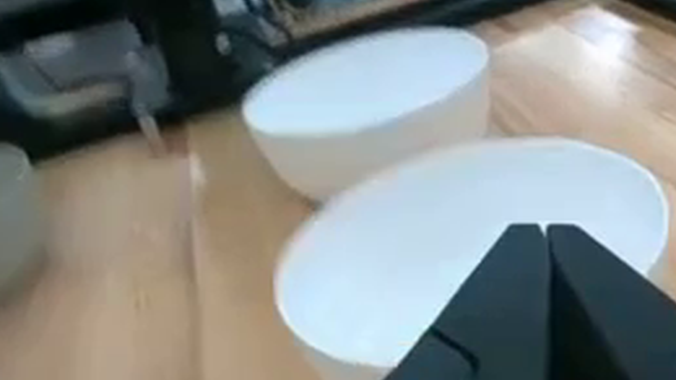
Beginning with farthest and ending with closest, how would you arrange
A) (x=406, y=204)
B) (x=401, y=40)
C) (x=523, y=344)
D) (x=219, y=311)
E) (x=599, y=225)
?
(x=401, y=40) → (x=219, y=311) → (x=406, y=204) → (x=599, y=225) → (x=523, y=344)

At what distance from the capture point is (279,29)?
82.3 cm

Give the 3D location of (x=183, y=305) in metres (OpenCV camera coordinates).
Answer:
(-0.080, 0.060, 0.477)

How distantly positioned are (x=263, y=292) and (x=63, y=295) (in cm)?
13.4

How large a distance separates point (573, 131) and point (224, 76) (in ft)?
1.09

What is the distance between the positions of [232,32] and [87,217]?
9.36 inches

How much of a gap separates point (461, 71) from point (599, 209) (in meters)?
0.20

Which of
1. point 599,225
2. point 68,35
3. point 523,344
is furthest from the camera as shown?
point 68,35

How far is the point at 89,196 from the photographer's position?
2.142ft

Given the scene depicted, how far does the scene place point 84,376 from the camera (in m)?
0.45

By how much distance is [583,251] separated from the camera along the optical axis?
0.310 feet

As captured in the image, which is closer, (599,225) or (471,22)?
(599,225)

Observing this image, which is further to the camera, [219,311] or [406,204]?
[219,311]

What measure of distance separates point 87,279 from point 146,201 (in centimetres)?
9.5

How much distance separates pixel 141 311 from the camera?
1.590 ft

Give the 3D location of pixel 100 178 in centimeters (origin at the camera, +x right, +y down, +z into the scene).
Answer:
(-17.6, -1.1, 67.9)

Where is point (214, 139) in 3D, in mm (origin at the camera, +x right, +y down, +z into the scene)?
(-94, -41, 687)

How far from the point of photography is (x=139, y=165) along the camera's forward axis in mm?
685

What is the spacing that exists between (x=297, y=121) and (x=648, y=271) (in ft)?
1.05

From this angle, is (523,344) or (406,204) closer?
(523,344)

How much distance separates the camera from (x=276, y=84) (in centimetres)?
58.8

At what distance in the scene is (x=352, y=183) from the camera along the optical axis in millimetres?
490

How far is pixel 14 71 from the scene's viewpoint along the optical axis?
3.730 ft
